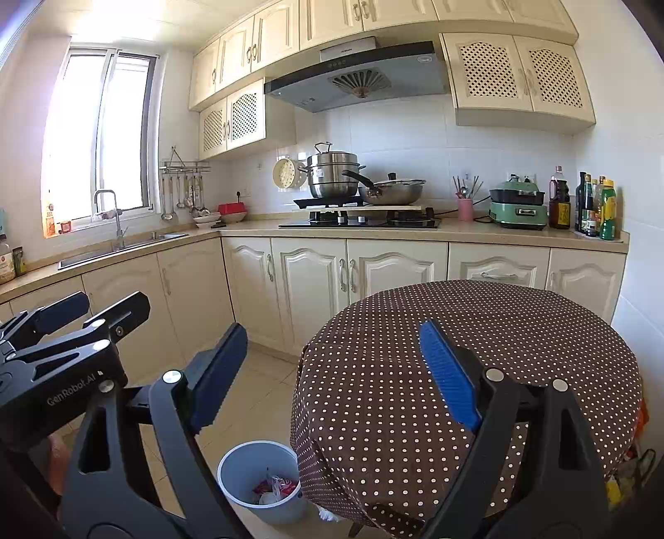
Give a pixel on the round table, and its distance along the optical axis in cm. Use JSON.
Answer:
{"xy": [477, 331], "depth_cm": 35.1}

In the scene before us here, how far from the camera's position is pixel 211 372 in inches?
3.09

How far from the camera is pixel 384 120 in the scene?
1357 millimetres

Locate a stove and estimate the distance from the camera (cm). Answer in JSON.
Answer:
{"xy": [361, 221], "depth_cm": 109.3}

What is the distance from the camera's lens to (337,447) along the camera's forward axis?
0.608 feet

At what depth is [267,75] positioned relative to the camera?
1.29 metres

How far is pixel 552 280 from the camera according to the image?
26.18 inches

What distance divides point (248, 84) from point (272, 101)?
23.7 centimetres

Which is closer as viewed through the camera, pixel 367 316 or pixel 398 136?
pixel 367 316

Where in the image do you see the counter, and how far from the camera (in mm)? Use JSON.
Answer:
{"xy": [498, 236], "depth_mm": 743}

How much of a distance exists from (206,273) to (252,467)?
1057mm

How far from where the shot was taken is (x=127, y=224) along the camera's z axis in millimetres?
1293

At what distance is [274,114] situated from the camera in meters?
1.45

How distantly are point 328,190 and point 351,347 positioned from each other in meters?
1.04

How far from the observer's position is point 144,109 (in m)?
1.32

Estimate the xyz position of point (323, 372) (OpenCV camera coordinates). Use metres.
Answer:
(-0.014, 0.148, 0.300)

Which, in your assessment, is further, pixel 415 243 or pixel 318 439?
pixel 415 243

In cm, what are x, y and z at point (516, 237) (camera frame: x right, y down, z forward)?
(62.2, -6.2, 71.0)

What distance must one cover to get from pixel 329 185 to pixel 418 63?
75.4 centimetres

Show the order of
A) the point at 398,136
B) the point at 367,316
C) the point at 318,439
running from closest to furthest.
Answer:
the point at 318,439
the point at 367,316
the point at 398,136
